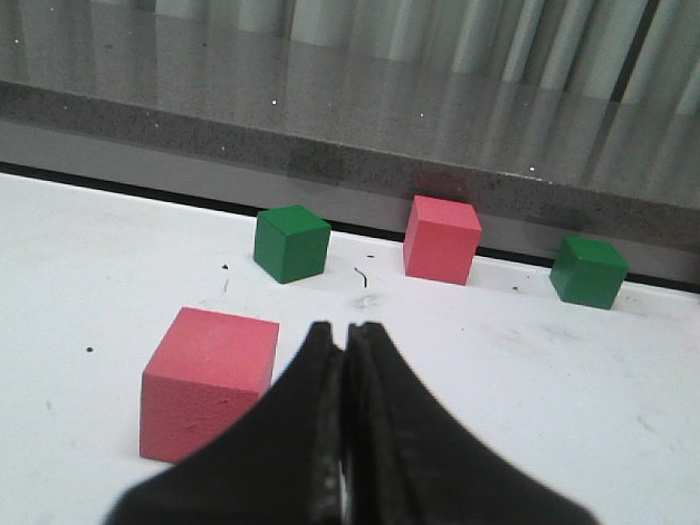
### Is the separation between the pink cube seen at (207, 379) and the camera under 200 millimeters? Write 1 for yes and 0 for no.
0

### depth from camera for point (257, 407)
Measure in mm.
83

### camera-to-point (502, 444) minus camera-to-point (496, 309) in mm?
-143

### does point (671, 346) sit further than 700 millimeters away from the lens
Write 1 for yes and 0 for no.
0

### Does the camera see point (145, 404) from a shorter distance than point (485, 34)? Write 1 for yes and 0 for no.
1

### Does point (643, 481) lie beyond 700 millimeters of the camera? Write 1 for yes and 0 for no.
0

